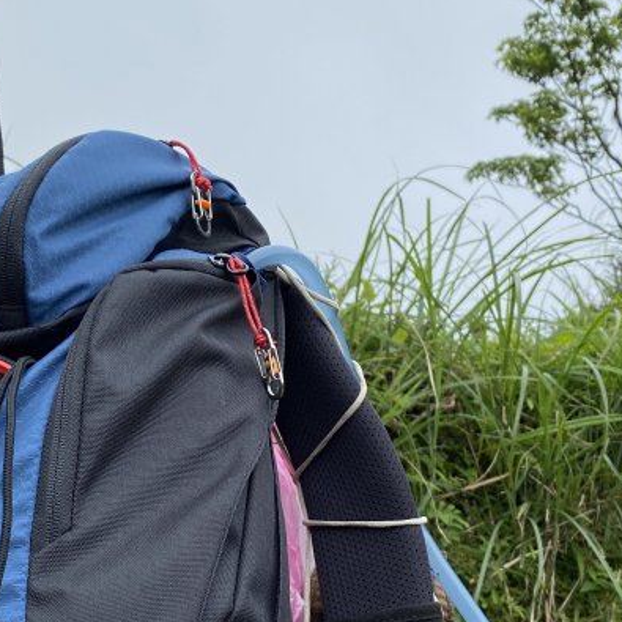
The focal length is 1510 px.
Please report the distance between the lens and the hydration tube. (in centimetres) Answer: around 85.9 cm
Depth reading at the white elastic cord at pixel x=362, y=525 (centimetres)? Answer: around 84.2 cm
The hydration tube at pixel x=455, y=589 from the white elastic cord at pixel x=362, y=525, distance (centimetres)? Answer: around 6.8 cm
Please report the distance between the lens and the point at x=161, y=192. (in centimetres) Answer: around 78.5 cm
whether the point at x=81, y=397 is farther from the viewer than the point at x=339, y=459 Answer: no
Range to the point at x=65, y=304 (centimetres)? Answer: around 72.6 cm
